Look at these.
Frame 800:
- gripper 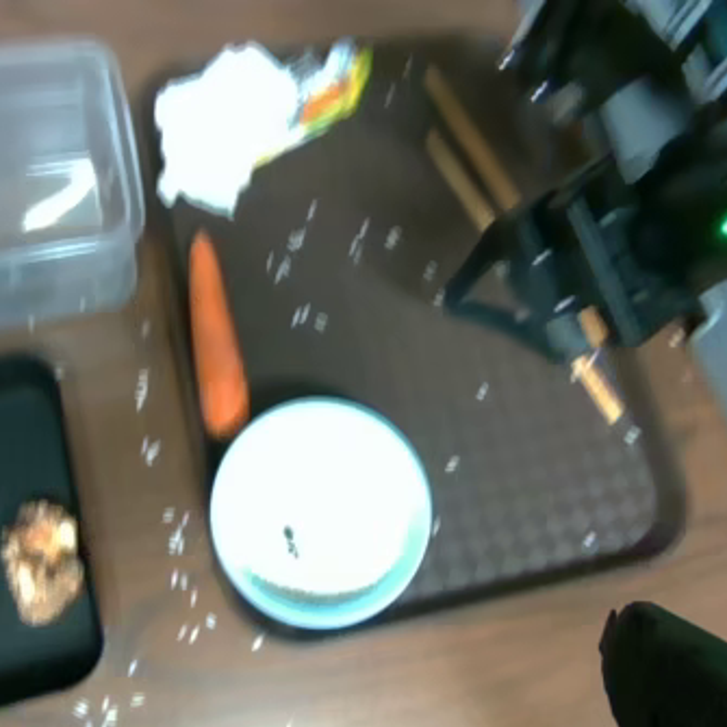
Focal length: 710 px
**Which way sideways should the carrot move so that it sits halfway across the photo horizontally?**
right

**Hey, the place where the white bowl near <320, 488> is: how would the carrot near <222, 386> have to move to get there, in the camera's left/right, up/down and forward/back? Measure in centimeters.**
5.8 to the right; 6.0 down; 0.0 back

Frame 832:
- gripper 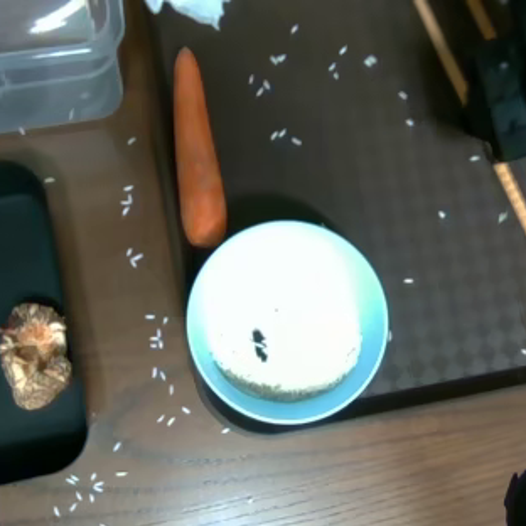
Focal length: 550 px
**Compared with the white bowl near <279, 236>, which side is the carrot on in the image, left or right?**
left

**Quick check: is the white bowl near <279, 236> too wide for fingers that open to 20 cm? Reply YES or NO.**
NO

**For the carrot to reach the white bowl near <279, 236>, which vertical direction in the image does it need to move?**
down

